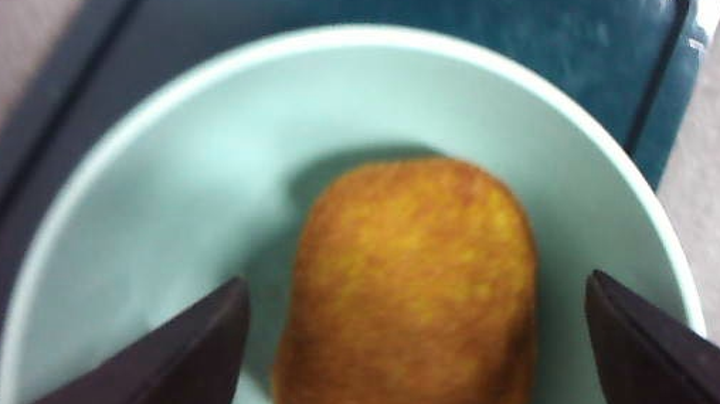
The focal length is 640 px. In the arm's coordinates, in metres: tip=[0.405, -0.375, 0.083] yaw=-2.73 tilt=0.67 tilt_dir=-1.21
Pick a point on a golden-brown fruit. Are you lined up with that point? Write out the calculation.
Golden-brown fruit: pixel (410, 315)
Going straight down, the gripper lands at: (425, 293)
Error right in the picture ≈ -0.003 m
Error up in the picture ≈ -0.004 m
Picture right, in the arm's axes = (cos(yaw), sin(yaw)) = (cos(-2.73), sin(-2.73)) = (-0.916, -0.400)
Picture up, in the arm's axes = (-sin(yaw), cos(yaw)) = (0.400, -0.916)
Move = error right * picture right + error up * picture up = -0.003 * (-0.916, -0.400) + (-0.004) * (0.400, -0.916) = (0.001, 0.005) m
Target = tip + move = (0.405, -0.375) + (0.001, 0.005) = (0.406, -0.370) m
Length of the move = sqrt(0.001^2 + 0.005^2) = 0.005 m
Lined up (within 0.02 m)? 0.005 < 0.02, so yes
